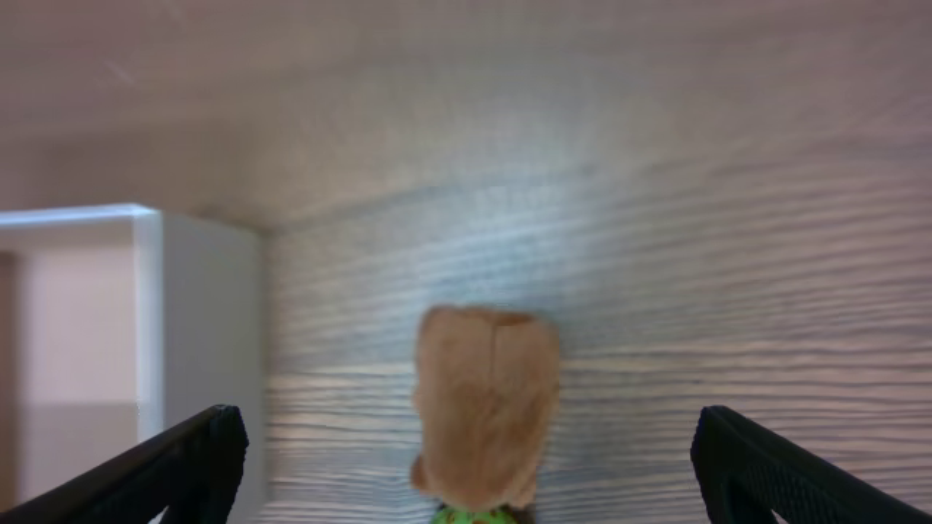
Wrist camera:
How far past the fingertips, in the pointing direction, is the tan plush toy at pixel (487, 357)?
Options: 7.3 cm | 4.5 cm | 11.9 cm
11.9 cm
Is the tan plush toy at pixel (487, 357) sitting left or right of the fingertips?
Options: right | left
right
